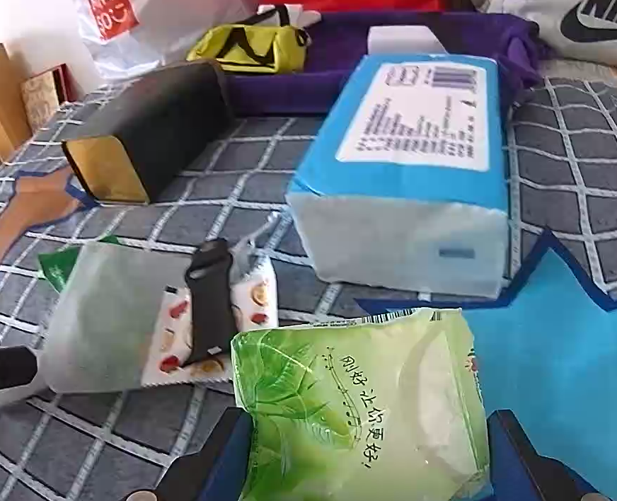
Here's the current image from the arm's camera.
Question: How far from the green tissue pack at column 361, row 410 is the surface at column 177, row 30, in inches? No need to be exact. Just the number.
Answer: 21

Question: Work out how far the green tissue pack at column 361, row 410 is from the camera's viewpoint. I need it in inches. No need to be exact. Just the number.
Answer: 4

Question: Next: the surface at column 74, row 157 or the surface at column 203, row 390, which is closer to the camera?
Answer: surface at column 203, row 390

